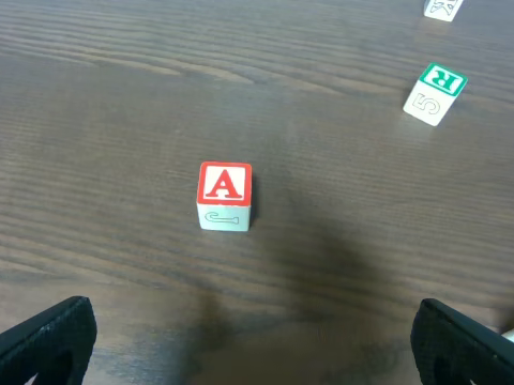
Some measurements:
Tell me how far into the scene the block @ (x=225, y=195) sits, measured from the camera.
19.4 cm.
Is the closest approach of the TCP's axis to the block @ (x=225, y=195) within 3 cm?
Yes.
